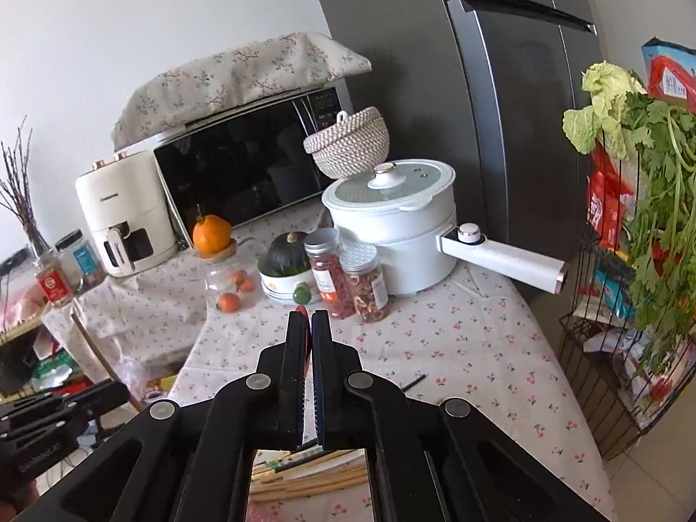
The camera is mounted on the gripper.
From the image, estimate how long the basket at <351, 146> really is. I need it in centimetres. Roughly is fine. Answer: 15 centimeters
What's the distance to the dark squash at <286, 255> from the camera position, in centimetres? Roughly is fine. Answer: 57 centimeters
